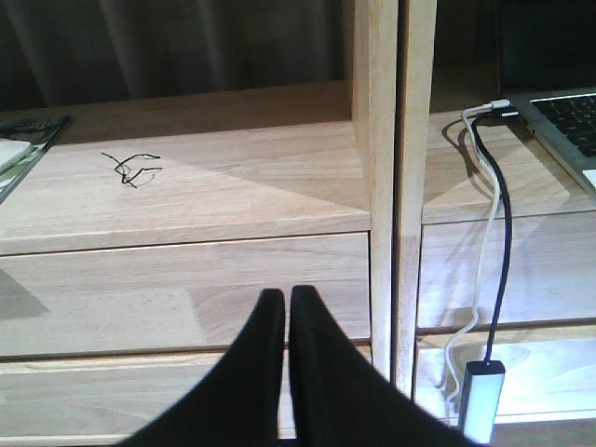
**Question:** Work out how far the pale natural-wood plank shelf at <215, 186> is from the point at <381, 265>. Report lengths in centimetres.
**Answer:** 16.7 cm

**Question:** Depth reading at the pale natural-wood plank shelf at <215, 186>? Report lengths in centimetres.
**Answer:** 42.9 cm

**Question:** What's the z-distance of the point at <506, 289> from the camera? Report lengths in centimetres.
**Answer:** 42.5 cm

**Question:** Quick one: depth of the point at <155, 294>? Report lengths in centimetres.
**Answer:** 42.7 cm

